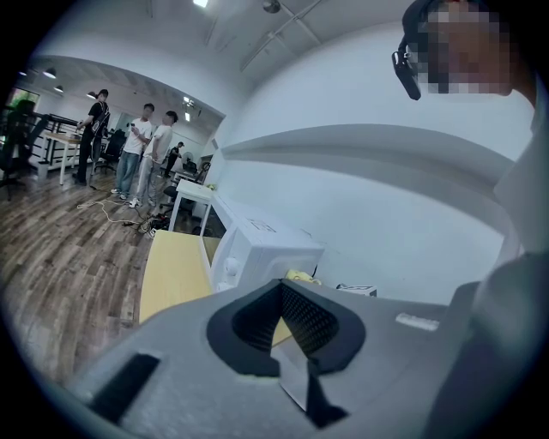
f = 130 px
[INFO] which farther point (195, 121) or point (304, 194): Point (195, 121).
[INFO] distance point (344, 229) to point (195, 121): 6.667 metres.
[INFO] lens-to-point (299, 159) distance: 0.795 metres.
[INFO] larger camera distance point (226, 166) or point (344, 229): Point (226, 166).
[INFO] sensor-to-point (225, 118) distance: 1.946 metres.
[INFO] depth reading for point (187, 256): 0.452 metres.
